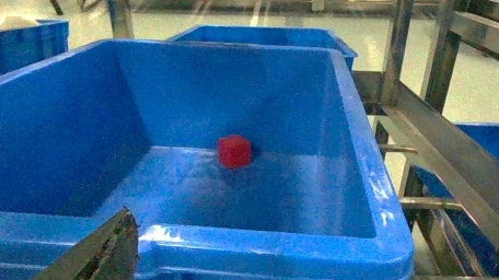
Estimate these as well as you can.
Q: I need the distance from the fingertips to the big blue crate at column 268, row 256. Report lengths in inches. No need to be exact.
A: 4
